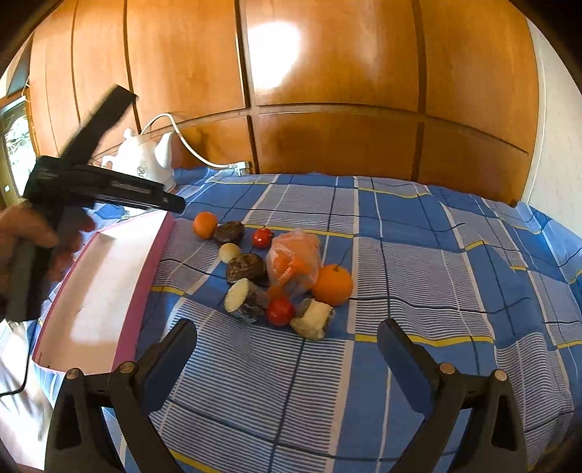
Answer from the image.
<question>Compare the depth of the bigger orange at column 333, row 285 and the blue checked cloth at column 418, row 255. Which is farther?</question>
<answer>The blue checked cloth.</answer>
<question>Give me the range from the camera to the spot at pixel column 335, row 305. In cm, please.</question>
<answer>That's 21.8 centimeters.</answer>
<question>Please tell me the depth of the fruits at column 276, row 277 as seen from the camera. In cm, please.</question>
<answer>Its depth is about 21.6 centimeters.</answer>
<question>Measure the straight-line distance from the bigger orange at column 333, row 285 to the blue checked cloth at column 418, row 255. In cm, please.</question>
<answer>I'd say 14.8 centimeters.</answer>
